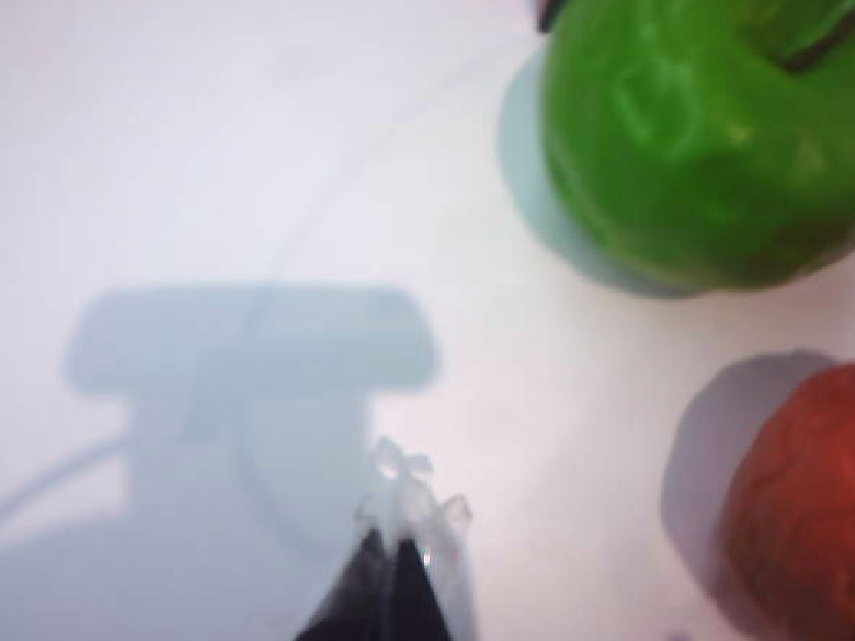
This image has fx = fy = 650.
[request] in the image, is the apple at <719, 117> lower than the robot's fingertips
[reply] No
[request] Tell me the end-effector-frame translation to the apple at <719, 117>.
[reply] Right: 5.2 cm, up: 5.3 cm and forward: 4.3 cm
